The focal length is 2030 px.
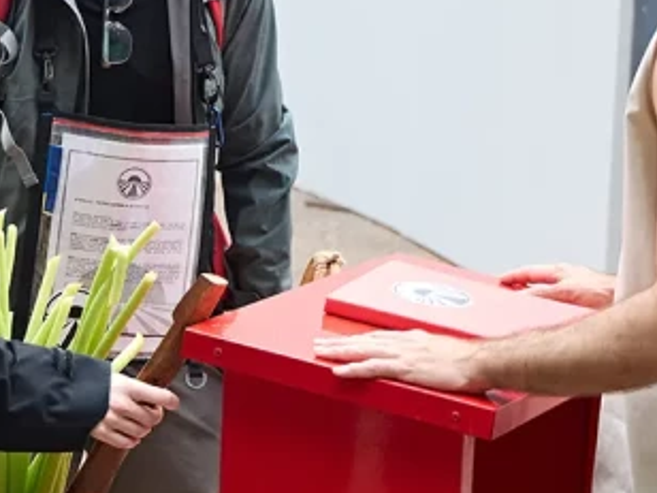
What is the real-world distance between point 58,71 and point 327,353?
1.15 meters

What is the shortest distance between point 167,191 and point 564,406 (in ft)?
2.81

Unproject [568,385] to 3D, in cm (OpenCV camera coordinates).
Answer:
(29, 17, 253)

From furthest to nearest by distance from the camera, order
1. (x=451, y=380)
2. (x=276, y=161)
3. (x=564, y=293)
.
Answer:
1. (x=276, y=161)
2. (x=564, y=293)
3. (x=451, y=380)

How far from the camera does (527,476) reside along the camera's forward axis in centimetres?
317

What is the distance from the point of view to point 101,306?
9.79ft

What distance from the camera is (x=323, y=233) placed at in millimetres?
8213

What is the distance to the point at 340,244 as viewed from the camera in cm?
807

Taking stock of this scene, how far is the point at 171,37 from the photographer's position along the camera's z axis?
3.57 metres

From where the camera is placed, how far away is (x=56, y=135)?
3518 millimetres

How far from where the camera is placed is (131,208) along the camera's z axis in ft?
11.7

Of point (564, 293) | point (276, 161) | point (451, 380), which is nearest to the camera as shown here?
point (451, 380)

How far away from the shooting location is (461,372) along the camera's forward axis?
2.54m

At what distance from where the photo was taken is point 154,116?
3595 millimetres

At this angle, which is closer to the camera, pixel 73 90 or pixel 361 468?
pixel 361 468

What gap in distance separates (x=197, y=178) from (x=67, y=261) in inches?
10.8

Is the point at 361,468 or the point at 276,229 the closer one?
the point at 361,468

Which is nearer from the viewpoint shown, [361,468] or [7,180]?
[361,468]

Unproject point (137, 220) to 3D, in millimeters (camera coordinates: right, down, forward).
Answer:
(-336, -45, 3567)

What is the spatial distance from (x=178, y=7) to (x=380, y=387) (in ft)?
4.14

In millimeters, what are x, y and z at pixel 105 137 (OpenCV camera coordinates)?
(-389, -190, 3525)

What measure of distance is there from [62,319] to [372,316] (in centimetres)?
57

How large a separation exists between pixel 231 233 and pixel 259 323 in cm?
110
